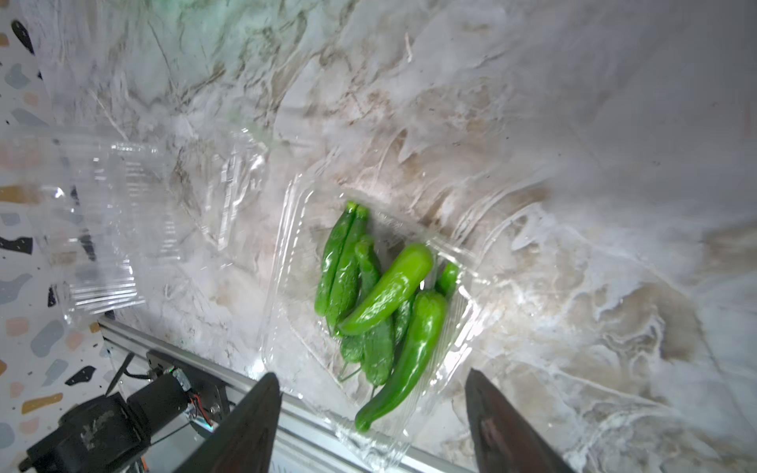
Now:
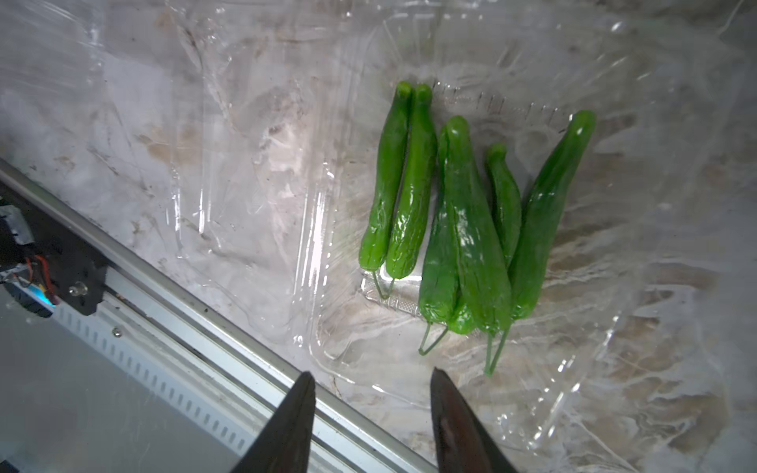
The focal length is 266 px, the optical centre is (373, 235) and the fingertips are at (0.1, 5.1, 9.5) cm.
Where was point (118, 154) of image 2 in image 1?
[206, 313]
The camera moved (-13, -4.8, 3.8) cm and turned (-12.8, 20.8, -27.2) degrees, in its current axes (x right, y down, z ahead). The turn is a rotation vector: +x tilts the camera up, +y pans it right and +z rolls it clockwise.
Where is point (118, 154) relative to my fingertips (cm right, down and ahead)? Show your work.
In image 1: (206, 313)
Lens distortion: small
Without the rotation = (206, 313) rotated by (12.8, -20.8, 27.2) degrees = (15, 125)
Shift in x = 15 - 118 = -103 px
Pixels from centre = 15 - 373 = -358 px
Depth = (focal length * move right - pixels from centre * move ahead) / shift = (266 * (-13) - (-358) * 3.8) / (-103) = (-3458 - (-1360.4)) / (-103) = -2097.6 / (-103) = 20.4 cm
Right of the camera: about -19.6 cm
Down from the camera: about -5.8 cm
Offset = (right, down, depth) - fingertips = (-19.6, -5.8, 20.4) - (0.1, 5.1, 9.5) = (-19.7, -10.9, 10.9) cm
If I closed now, would that point be between the fingertips? no
